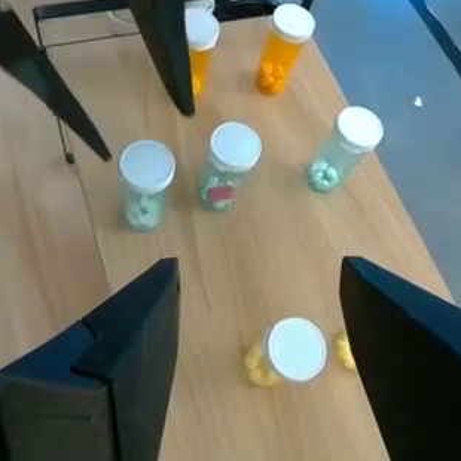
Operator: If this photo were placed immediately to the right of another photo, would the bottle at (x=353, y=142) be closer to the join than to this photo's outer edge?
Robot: No.
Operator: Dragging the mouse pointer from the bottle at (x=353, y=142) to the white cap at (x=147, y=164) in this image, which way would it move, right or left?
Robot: Left.
